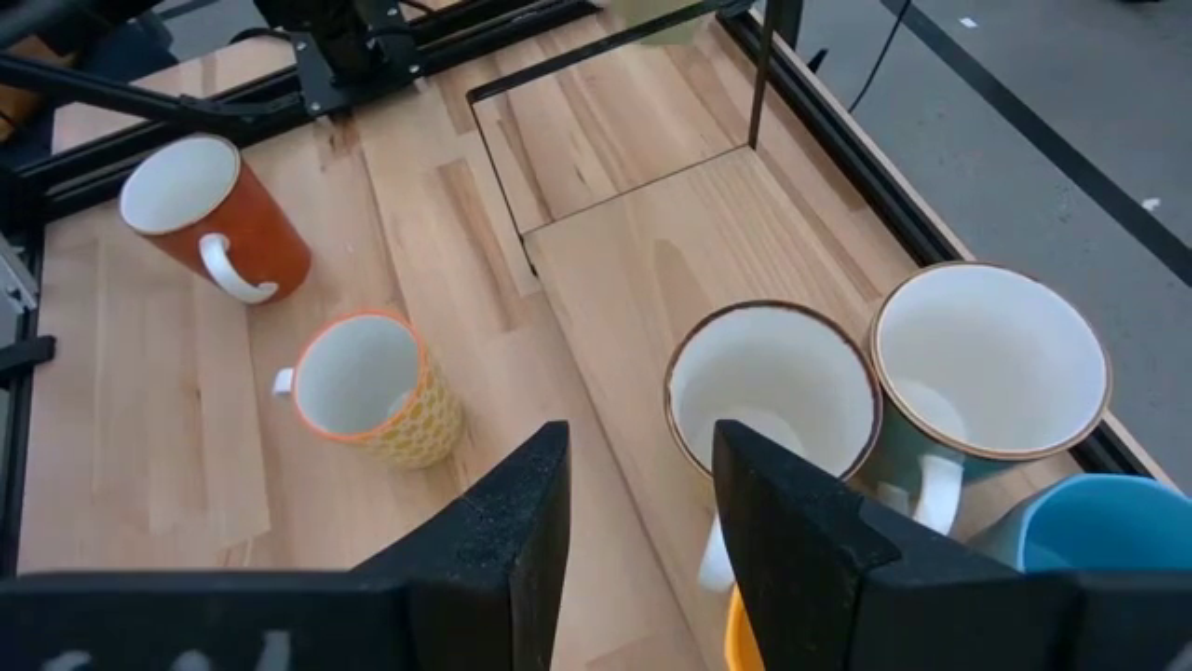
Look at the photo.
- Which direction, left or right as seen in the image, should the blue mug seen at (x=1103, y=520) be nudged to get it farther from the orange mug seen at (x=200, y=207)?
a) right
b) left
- a) right
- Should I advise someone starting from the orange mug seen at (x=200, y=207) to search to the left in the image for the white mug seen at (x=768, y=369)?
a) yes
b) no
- b) no
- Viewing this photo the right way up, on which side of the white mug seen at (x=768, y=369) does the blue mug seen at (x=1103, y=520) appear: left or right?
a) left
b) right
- b) right
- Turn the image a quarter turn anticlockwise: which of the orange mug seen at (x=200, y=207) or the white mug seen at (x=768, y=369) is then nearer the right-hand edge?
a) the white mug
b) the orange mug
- a) the white mug
